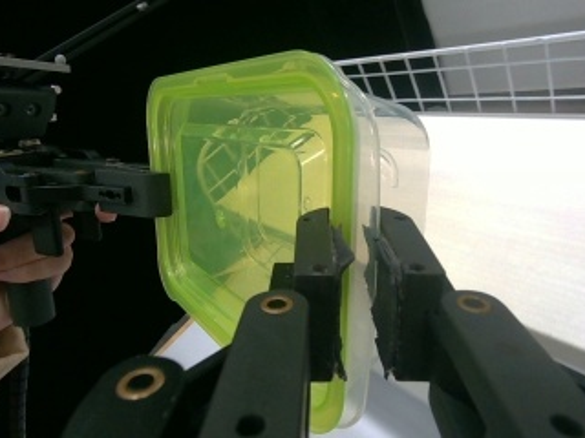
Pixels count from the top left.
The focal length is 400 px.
Input: Guess how far the spot at pixel (439, 373) is from the lens. [centimetres] Reply in plain English.
Output: The depth is 6.8 cm.
Input: Estimate the camera's range to the spot at pixel (88, 77). [centimetres] Reply in plain English.
Output: 95.5 cm or so.
Input: Not the pixel distance, the real one: how far is the container at pixel (251, 183) from the spot at pixel (4, 192) (centimetres)? Reply in plain English.
Output: roughly 13.7 cm
Input: Tell me the distance from the camera to the container at pixel (251, 183). [centimetres] Reply in plain English.
Output: 19.4 cm or so.
Input: What's the as-the-crow-flies distance from the spot at pixel (77, 41) to the spot at pixel (46, 115) (centimetres)? Reply in plain English.
Output: My estimate is 80.0 cm.
Input: Estimate how far the spot at pixel (439, 373) lies from the spot at pixel (403, 367) in the physical scene. [centimetres] Reply in plain English.
Output: Close to 0.8 cm.
Input: From where this photo was taken, how far away is the spot at pixel (77, 41) (centimetres)? Reply in plain English.
Output: It's about 91.4 cm away.
Input: distance camera the spot at pixel (46, 115)
[centimetres] Reply in plain English.
Output: Around 26.2 cm.
